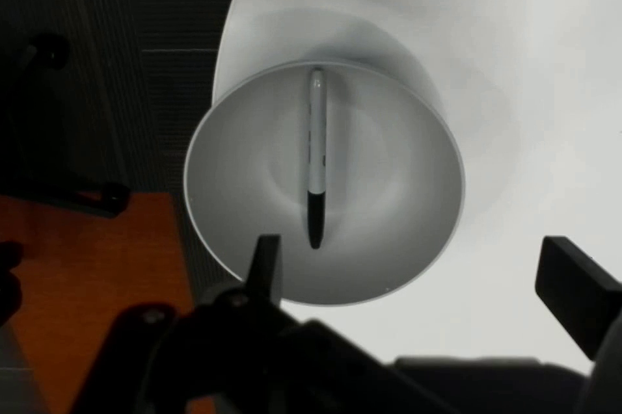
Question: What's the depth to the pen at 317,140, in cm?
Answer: Maybe 31.7cm.

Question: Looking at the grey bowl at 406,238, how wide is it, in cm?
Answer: Best guess: 17.2cm.

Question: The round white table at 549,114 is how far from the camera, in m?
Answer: 0.326m from the camera.

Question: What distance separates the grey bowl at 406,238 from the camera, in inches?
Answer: 13.5in or so.

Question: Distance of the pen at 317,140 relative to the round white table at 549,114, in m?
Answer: Estimated: 0.160m.

